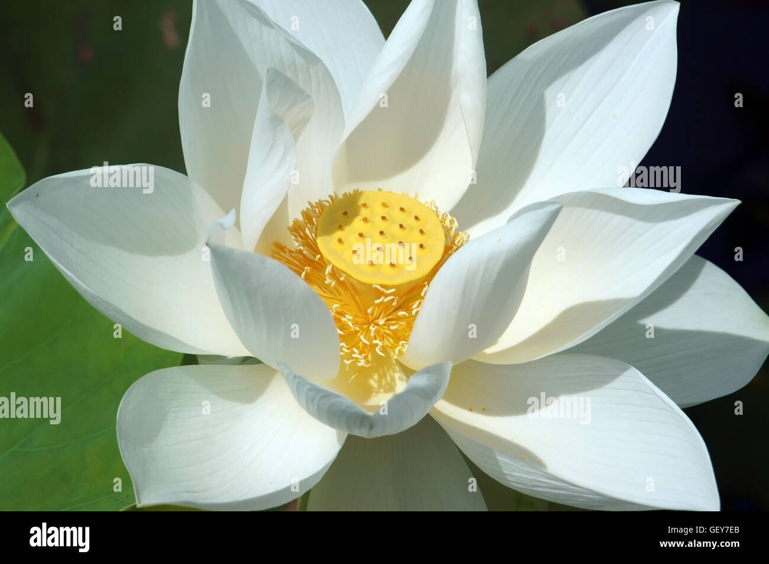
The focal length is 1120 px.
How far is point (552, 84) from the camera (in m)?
0.304
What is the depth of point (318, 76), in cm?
29.2
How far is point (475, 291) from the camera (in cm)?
25.6
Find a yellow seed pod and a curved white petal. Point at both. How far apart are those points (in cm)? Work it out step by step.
Yellow seed pod: pixel (381, 238), depth ~ 29.5 cm
Curved white petal: pixel (578, 435), depth ~ 27.0 cm
Difference in the image plane ~ 6.8 cm
Depth difference = 29.5 - 27.0 = 2.5 cm
Total distance = sqrt(difference in the image plane**2 + depth difference**2) = sqrt(6.8**2 + 2.5**2) = 7.2 cm
